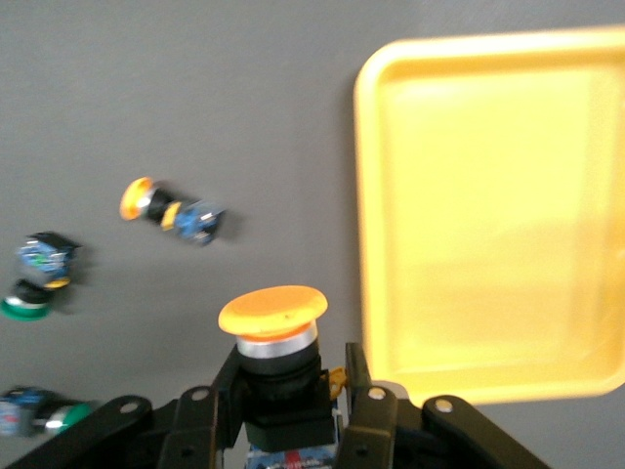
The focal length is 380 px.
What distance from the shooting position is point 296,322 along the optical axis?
0.411 ft

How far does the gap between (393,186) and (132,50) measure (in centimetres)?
25.7

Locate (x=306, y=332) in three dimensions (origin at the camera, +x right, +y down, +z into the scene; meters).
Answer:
(-0.003, 0.033, 0.129)

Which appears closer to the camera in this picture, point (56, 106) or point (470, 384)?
point (56, 106)

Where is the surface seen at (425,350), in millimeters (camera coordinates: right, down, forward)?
(114, 118, 390)

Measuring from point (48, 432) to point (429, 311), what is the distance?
396 mm

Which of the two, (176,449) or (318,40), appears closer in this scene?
(176,449)

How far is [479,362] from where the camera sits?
0.395 meters

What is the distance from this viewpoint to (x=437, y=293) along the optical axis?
0.375 metres

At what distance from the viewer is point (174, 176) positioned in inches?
13.69

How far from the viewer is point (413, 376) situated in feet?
1.281

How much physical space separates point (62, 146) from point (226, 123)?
5.93 inches

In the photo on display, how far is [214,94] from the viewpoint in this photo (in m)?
0.331

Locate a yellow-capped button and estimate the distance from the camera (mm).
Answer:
[272, 337], 126 mm

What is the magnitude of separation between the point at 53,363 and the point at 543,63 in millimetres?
552

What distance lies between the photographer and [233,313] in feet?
0.436

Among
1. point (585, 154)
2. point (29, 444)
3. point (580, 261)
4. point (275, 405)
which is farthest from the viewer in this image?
point (29, 444)

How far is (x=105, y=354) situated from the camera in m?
0.388
